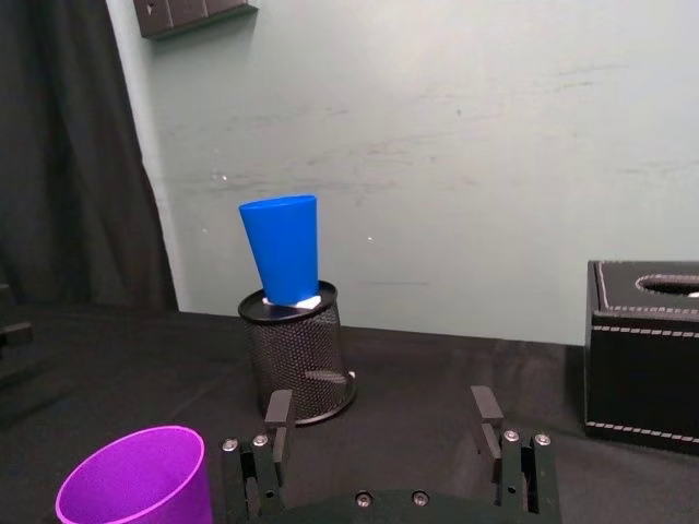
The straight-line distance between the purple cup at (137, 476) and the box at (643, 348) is 30.8 cm.
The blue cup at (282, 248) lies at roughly 32.8 cm from the camera.
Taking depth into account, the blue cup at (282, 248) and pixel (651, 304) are 25.5 cm apart.
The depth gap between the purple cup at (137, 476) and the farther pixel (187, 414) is 15.5 cm.
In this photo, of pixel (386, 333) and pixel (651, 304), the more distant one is pixel (386, 333).
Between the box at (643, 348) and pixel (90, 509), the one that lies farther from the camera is the box at (643, 348).
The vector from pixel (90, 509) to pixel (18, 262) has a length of 77.2 cm.
